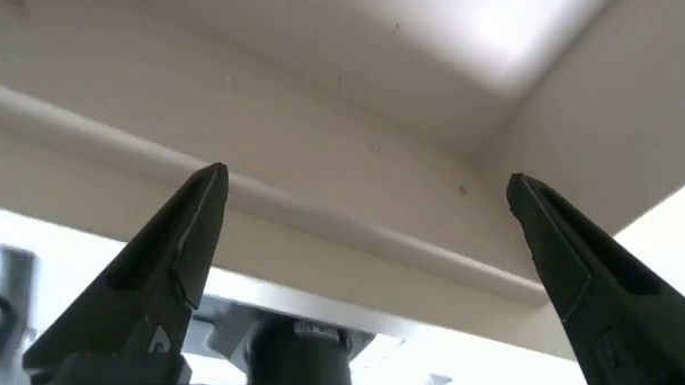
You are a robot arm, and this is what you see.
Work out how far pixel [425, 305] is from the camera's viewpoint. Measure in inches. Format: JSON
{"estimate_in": 7}
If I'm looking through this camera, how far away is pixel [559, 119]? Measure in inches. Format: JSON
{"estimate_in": 9}
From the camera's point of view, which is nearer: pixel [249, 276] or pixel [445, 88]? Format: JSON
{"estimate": "pixel [249, 276]"}
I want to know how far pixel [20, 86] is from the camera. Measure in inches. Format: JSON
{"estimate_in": 5}
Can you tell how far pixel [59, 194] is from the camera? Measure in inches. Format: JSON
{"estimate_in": 5}
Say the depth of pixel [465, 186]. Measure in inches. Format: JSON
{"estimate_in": 10}
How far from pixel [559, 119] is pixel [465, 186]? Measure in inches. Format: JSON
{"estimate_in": 3}
